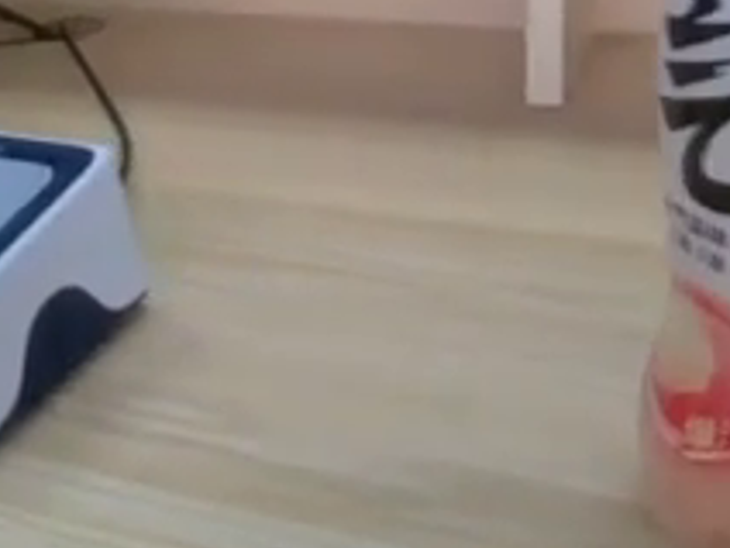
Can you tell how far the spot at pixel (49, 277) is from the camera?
38.5 cm.

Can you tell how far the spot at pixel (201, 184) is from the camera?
52.8 cm.

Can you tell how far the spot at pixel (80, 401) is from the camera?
40.3 cm.

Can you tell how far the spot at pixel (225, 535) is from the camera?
34.6 cm.

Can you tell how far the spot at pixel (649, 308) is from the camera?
41.6 cm.

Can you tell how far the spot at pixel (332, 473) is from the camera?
36.4 cm.

